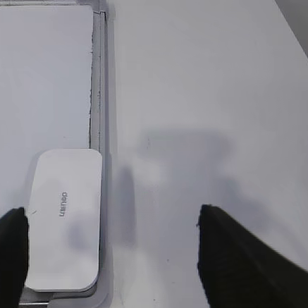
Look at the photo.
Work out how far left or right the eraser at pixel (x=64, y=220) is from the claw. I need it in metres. left: 0.037 metres
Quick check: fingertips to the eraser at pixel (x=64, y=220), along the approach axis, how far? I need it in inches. approximately 5.4 inches
